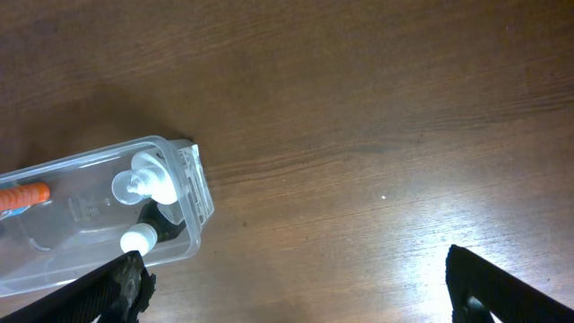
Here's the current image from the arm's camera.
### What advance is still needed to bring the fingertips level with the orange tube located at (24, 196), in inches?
9.7 in from the fingertips.

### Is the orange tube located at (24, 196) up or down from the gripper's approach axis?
Move the gripper down.

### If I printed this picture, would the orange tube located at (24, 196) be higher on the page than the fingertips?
Yes.

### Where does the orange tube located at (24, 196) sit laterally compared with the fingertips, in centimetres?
Roughly 33.9 cm to the left.

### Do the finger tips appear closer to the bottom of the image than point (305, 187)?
Yes.

